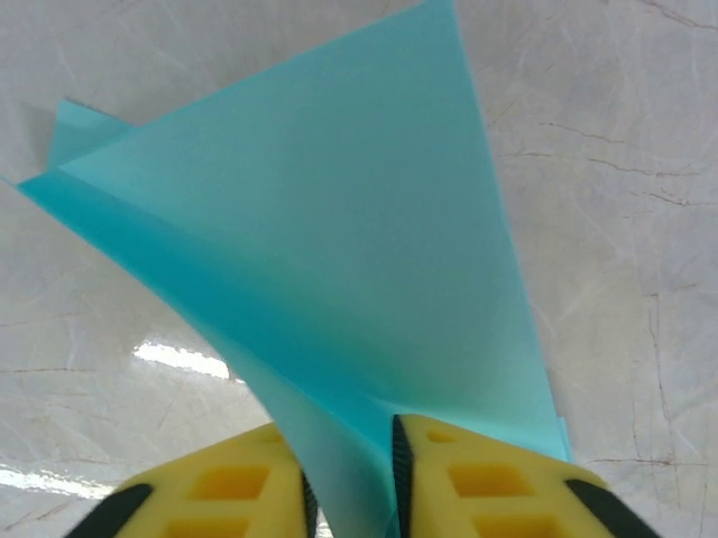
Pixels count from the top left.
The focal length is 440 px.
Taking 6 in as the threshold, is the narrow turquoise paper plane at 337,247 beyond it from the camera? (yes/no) no
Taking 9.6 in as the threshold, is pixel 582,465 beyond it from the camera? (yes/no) no
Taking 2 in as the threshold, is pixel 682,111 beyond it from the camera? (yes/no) yes
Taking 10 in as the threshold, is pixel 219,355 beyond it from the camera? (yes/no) no
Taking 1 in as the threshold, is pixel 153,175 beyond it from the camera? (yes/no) yes
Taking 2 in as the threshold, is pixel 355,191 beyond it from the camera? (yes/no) yes
